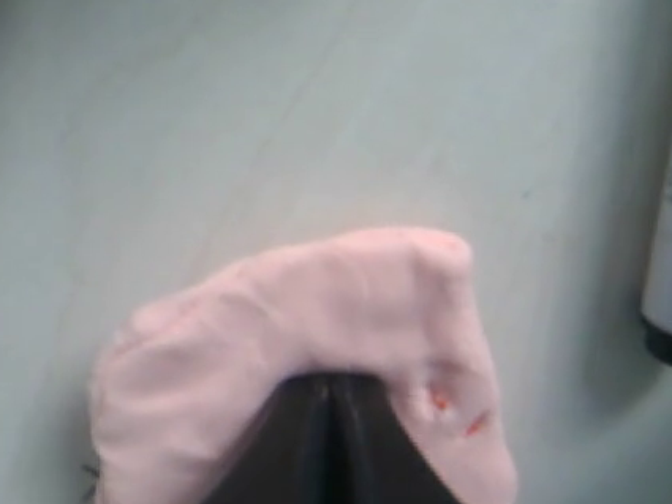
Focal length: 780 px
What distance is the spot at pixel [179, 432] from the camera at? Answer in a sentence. It's 11.5 cm away.
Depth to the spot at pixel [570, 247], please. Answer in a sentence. It's 12.5 cm away.
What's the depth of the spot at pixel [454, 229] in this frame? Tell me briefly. Looks like 12.2 cm.
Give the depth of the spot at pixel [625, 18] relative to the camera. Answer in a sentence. The spot at pixel [625, 18] sits about 11.1 cm away.
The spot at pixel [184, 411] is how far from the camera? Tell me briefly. 11.5 cm.
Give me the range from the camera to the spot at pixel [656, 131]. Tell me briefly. 11.8 cm.
